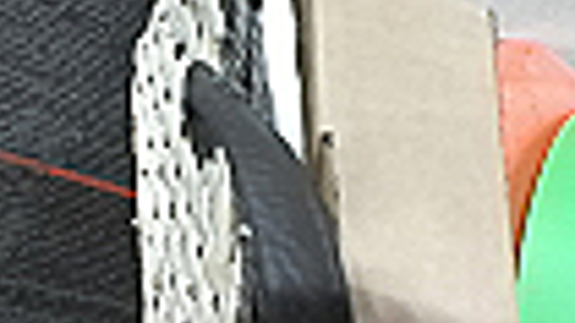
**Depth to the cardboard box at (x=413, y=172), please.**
Maybe 6.7 inches.

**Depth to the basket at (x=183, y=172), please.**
Maybe 7.4 inches.

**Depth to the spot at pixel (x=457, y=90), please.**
Maybe 7.2 inches.

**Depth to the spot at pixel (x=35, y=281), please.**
Maybe 10.0 inches.

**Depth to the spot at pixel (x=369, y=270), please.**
Maybe 6.2 inches.

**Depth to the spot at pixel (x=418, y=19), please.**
Maybe 7.0 inches.

